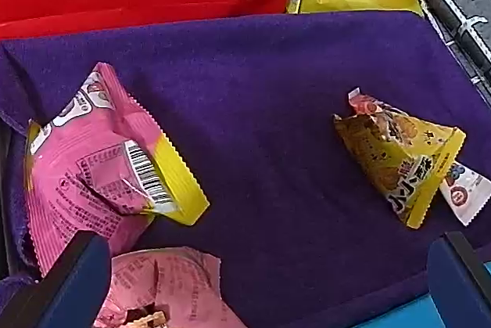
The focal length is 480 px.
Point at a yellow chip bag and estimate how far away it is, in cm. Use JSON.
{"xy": [405, 154], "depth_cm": 27.4}
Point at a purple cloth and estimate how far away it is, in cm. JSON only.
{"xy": [314, 250], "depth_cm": 27.1}
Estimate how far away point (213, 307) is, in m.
0.19
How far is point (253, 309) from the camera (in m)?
0.24
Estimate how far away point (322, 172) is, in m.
0.30
